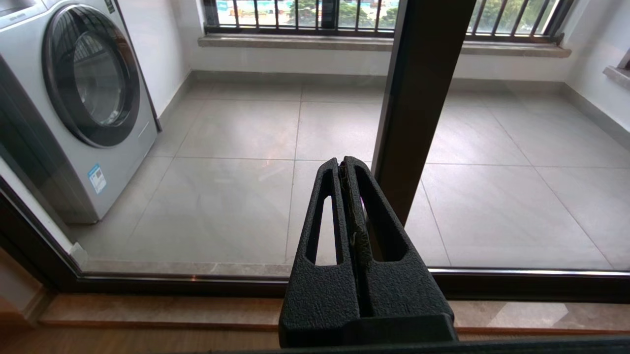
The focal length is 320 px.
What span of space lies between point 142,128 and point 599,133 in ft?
7.739

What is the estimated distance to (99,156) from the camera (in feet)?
3.871

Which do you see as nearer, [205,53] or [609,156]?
[609,156]

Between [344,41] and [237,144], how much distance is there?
95.3cm

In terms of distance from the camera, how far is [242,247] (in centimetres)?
119.4

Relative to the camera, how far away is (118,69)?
1285 millimetres

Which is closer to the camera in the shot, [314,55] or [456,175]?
[456,175]

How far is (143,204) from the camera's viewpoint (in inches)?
52.50

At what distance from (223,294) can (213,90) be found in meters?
1.408

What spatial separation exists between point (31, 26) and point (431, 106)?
1.106 m

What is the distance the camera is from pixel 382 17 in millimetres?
2000

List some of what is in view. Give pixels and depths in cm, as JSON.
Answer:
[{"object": "washing machine", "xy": [74, 103], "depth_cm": 102.3}, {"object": "grey tiled balcony floor", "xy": [236, 128], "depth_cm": 174.8}]

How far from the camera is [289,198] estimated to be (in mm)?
1378

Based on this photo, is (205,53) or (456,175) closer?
(456,175)

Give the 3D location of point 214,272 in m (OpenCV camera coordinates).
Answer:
(-0.339, 0.328, 1.093)

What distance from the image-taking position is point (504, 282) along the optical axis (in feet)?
3.407

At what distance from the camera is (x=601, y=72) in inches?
68.30

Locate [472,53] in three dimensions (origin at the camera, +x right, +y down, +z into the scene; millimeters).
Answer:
(993, -769, 1954)
